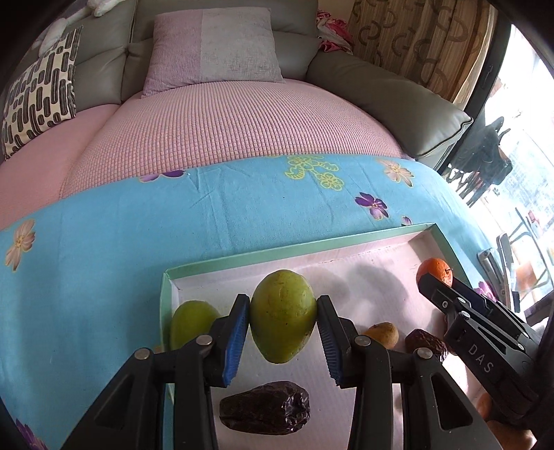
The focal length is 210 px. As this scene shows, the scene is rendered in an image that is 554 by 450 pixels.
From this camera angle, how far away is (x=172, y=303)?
5.07 inches

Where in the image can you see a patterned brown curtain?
[416,38]

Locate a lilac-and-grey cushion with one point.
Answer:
(215, 48)

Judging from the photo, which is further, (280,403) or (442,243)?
(442,243)

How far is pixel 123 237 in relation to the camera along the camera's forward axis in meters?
0.162

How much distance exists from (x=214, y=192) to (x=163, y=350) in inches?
6.33

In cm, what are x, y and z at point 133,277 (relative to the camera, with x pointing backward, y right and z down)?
(-14.6, -12.4, 2.8)

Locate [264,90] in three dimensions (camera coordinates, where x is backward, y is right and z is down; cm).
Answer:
(-41.4, -4.1, -37.0)

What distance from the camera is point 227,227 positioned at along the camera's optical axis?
0.190 metres

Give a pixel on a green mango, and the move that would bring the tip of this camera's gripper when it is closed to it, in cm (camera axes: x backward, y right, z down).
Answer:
(282, 314), offset (3.2, 0.1, -0.1)

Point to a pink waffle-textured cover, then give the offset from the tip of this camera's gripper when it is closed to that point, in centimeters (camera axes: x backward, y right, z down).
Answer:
(222, 128), offset (-16.1, -9.3, -21.8)

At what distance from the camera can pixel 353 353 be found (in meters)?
0.069

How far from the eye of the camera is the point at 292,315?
0.099 m

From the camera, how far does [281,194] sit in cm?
22.6

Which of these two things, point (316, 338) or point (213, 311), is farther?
point (316, 338)

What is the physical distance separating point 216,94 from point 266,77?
19.8 cm

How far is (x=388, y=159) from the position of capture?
0.342 meters

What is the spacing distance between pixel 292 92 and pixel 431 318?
54.8cm

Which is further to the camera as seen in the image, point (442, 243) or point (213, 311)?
point (442, 243)

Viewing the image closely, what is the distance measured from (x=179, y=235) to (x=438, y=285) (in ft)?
0.728

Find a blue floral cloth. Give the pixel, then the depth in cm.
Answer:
(121, 235), 16.2 cm

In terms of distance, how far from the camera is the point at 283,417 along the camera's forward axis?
8.9 centimetres
